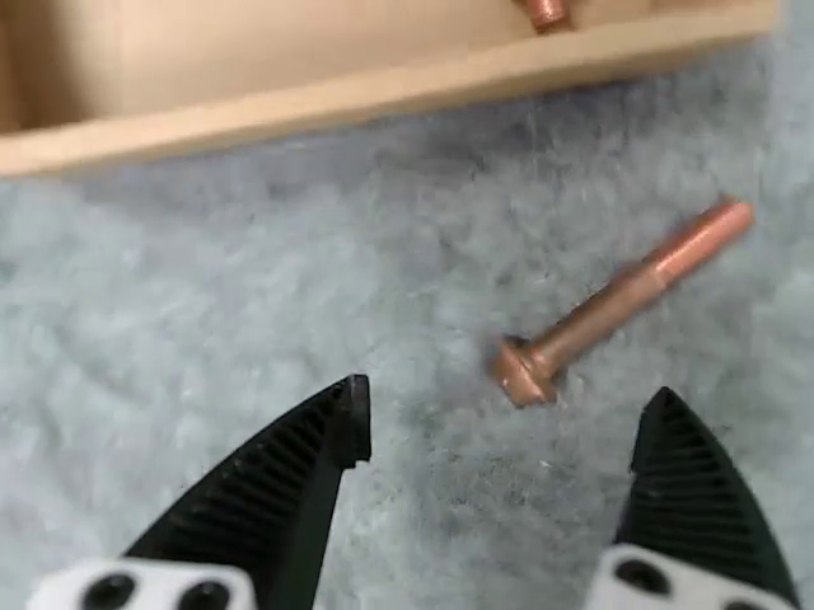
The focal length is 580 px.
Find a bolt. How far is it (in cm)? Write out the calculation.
Pixel: (612, 305)
Edge pixels: (501, 386), (746, 229)
Size in pixels = √((746 - 501)² + (386 - 229)²) = 291 px
Physical size ≈ 7.1 cm
Distance from the camera = focal length · physical size / size in pixels = 580 · 7.1 / 291 = 14.2 cm
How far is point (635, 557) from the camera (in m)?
0.076
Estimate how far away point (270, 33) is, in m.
0.130
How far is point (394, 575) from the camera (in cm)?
15.8
